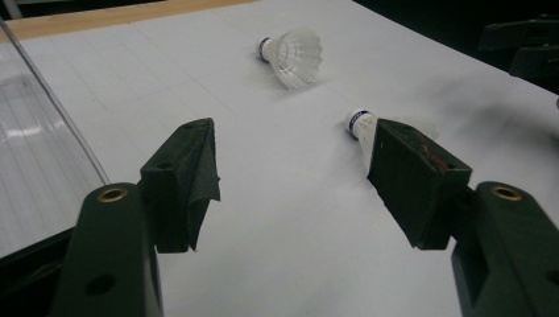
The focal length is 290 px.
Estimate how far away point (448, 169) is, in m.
0.074
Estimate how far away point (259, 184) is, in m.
0.219
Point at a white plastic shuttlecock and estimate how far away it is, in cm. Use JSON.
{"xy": [292, 50], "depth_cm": 30.9}
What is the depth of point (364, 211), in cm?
21.8
